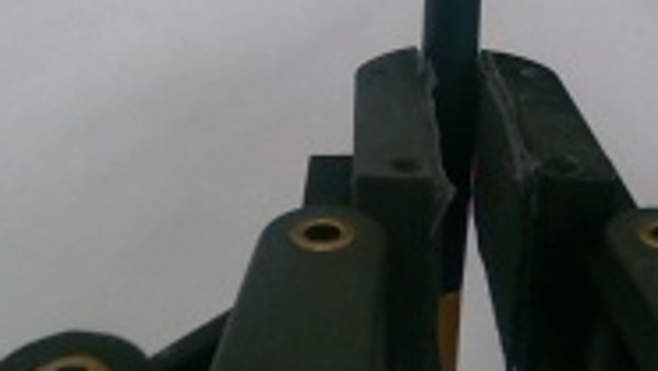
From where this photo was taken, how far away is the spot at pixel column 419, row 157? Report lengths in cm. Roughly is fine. 8 cm or so.
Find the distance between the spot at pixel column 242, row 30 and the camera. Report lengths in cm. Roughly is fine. Approximately 28 cm.
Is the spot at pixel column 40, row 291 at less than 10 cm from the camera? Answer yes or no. no
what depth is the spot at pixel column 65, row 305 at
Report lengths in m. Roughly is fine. I'd estimate 0.19 m.
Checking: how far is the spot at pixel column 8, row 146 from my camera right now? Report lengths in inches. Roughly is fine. Its depth is about 9 in.
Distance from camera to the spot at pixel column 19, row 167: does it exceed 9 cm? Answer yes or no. yes
